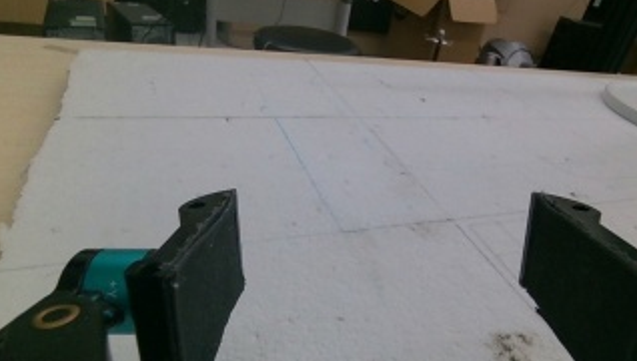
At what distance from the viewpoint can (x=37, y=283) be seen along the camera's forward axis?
16.3 centimetres

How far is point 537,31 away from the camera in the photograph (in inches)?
121.99

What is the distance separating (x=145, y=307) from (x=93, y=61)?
34.4cm

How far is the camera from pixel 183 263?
69 millimetres

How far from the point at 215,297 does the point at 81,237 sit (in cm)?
13.1

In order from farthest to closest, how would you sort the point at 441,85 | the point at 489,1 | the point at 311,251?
the point at 489,1 → the point at 441,85 → the point at 311,251

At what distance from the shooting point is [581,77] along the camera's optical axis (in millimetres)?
555

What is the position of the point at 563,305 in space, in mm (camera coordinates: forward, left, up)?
(85, -50, -26)

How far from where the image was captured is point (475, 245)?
21.6 centimetres

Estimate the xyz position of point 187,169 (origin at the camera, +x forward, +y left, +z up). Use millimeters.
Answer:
(239, 71, 6)

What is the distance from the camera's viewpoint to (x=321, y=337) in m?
0.16

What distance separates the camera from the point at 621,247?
7.3cm

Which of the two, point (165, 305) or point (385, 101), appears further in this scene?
point (385, 101)

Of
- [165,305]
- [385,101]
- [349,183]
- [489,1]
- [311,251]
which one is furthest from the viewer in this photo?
[489,1]

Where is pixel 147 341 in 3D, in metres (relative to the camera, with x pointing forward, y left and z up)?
(0.067, 0.026, -0.025)

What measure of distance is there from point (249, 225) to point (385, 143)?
0.13m

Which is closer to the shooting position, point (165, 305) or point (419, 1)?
point (165, 305)

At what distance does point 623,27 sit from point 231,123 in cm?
154.5

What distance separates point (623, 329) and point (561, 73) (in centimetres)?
58.4

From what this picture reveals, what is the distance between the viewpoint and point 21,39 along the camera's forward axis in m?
0.44

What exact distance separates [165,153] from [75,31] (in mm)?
1348

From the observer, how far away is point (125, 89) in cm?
31.5
